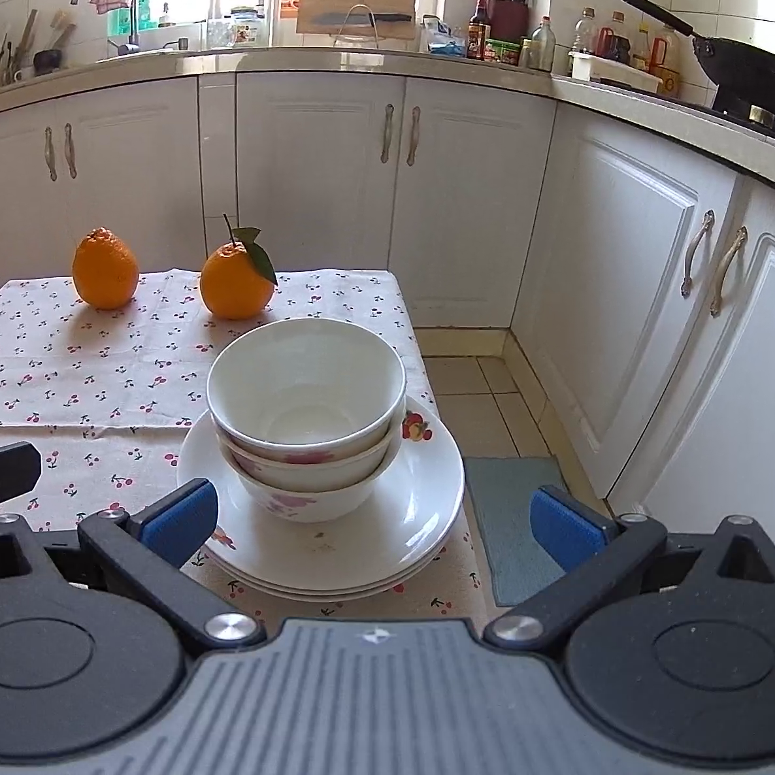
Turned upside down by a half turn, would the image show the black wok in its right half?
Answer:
no
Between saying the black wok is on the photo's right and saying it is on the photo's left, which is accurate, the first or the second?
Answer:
the first
